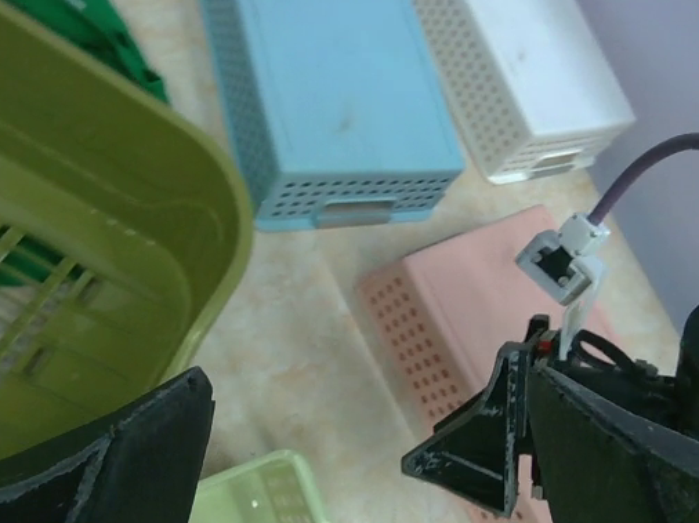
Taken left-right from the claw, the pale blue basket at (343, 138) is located 25 mm left.
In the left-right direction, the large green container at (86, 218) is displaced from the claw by 224 mm left.
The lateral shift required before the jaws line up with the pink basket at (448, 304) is 65 mm right.
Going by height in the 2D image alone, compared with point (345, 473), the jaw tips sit higher.
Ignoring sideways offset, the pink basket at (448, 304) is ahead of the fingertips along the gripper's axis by 221 mm.
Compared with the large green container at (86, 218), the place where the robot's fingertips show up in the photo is lower.
